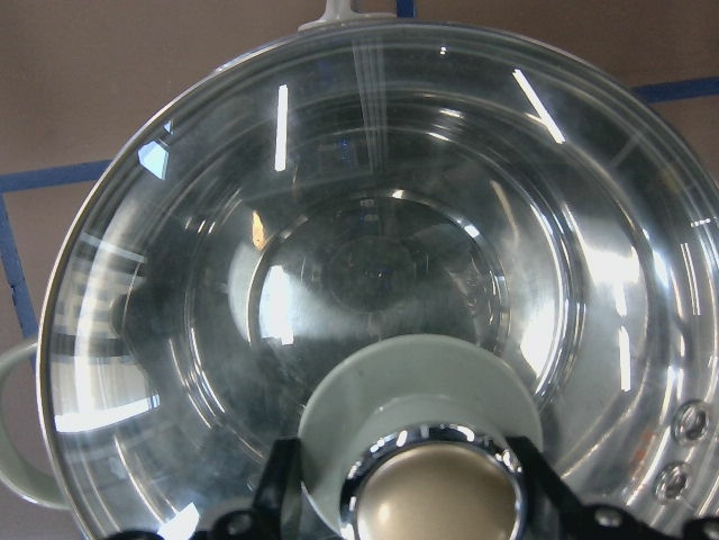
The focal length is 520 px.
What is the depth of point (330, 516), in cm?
14.1
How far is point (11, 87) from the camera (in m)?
0.273
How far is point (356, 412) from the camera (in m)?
0.141
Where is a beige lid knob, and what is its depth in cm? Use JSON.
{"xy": [440, 489], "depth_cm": 12.0}
